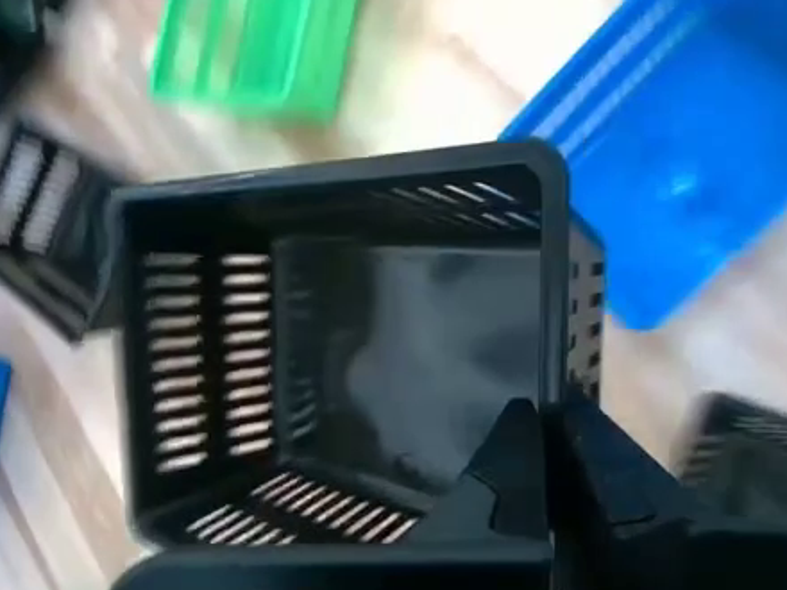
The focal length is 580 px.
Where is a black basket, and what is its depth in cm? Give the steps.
Location: (42, 235)
Opposite edges: (25, 299), (98, 164)
Span in pixels = sqrt((98 - 25)^2 + (299 - 164)^2) = 153 px
Physical span ≈ 12.1 cm
Distance from the camera = focal length * physical span / span in pixels = 580 * 12.1 / 153 = 45.9 cm
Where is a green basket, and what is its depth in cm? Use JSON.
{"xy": [251, 52], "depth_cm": 41.7}
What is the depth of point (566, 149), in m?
0.32
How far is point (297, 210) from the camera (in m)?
0.15
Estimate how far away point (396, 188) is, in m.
0.12
